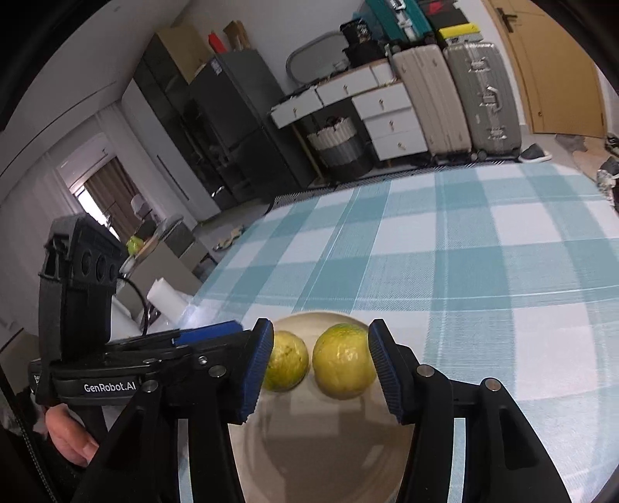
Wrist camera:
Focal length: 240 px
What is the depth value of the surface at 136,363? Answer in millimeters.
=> about 80 millimeters
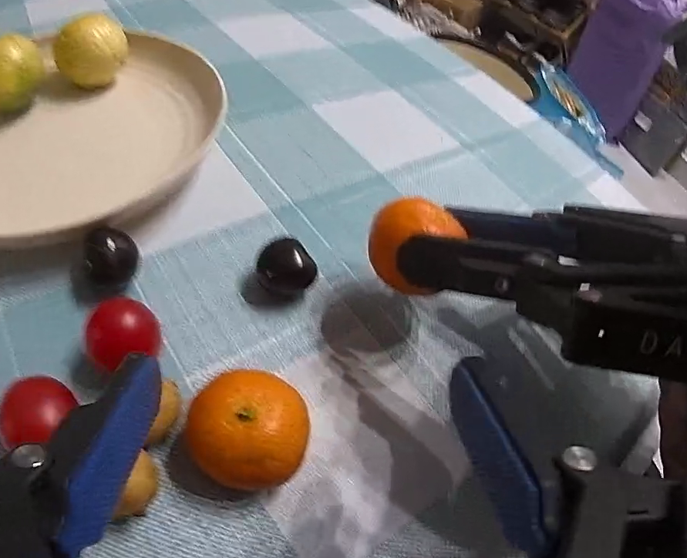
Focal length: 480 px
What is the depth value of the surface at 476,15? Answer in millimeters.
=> about 1510 millimeters
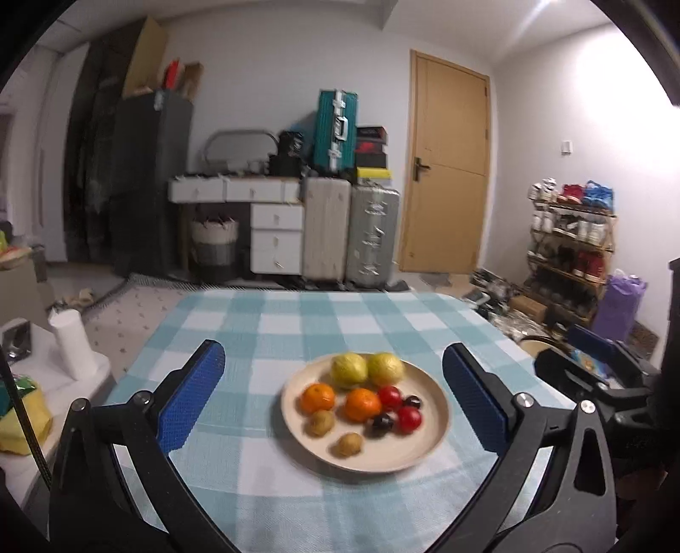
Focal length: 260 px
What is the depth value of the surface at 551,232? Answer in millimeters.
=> about 1282 millimeters
